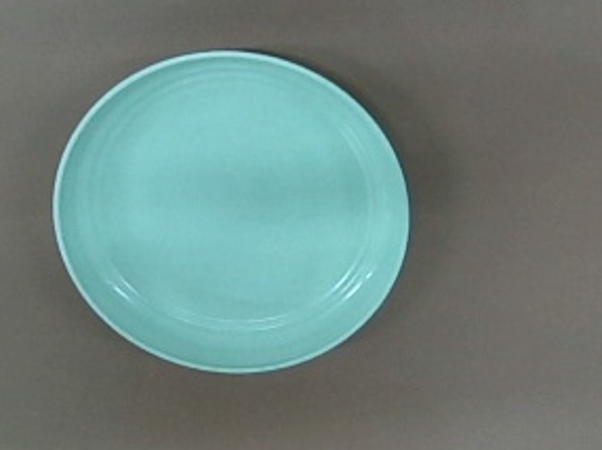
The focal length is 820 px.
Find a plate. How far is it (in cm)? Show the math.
Pixel: (234, 196)
Edge pixels: (53, 211), (407, 211)
Span in the image = 407 − 53 = 354 px
True span ≈ 19.6 cm
Distance = focal length × true span / span in the image = 820 × 19.6 / 354 = 45.4 cm
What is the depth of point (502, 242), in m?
0.496
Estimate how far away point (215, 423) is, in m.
0.535
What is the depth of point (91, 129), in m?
0.436
